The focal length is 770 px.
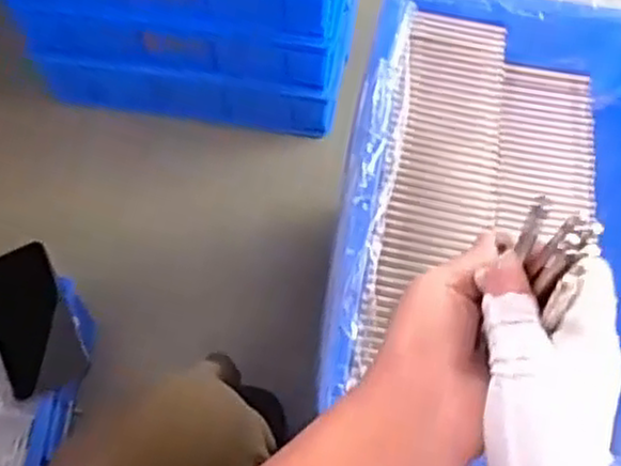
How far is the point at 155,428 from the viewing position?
43.5cm

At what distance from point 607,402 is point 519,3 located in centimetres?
42.1

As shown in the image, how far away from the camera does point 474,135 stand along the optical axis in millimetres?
651

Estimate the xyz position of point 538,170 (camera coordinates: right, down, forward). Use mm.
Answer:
(207, -57, 680)

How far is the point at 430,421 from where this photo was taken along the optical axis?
0.357 meters

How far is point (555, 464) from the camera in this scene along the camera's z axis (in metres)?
0.333

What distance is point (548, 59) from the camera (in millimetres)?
711

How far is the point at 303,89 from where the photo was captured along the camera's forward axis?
99.0cm

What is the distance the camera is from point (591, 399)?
1.142 feet

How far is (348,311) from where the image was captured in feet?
1.748

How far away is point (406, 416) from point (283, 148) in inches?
28.16

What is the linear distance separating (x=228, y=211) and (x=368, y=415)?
0.685 m

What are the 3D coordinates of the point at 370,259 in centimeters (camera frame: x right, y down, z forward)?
(4.5, 1.8, 55.8)

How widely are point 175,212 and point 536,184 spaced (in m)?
0.507

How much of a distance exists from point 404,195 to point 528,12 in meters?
0.210

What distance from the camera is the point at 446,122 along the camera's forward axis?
0.648 metres

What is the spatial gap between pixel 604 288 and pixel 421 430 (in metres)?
0.108

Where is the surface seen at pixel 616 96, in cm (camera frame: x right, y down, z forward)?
(30.0, -13.4, 72.4)
